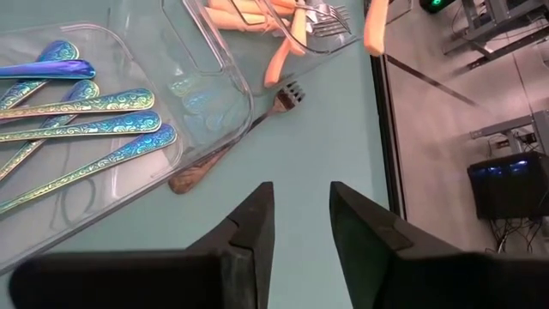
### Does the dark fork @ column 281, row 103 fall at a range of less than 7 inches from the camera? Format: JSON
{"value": false}

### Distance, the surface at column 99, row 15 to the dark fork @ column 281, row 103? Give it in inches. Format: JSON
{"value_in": 7.5}

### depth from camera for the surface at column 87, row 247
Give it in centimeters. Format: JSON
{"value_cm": 19.7}

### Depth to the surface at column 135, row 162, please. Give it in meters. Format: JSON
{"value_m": 0.228}

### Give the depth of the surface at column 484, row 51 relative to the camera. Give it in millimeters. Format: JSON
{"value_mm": 3179}

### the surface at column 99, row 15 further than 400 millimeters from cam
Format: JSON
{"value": false}

